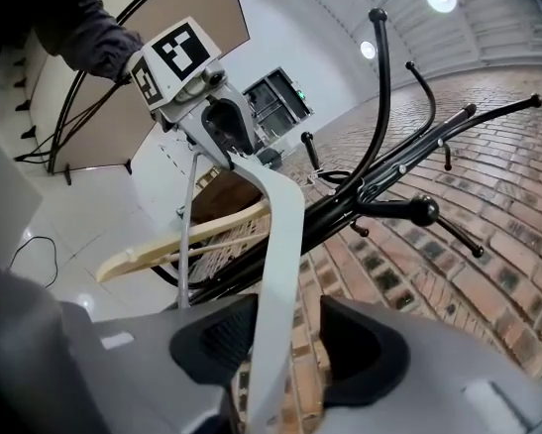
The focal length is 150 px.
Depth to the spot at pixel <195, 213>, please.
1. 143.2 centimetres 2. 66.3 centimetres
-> 1.
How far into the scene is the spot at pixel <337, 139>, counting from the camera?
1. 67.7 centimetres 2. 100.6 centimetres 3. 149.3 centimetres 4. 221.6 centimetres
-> 3.
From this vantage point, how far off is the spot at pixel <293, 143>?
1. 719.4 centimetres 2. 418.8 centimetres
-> 2.
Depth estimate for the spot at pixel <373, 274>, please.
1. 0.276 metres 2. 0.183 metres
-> 1.
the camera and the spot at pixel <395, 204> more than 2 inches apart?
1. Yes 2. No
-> 1.
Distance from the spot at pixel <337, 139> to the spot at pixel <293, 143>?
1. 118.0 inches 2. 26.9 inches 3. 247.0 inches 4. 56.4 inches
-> 1.
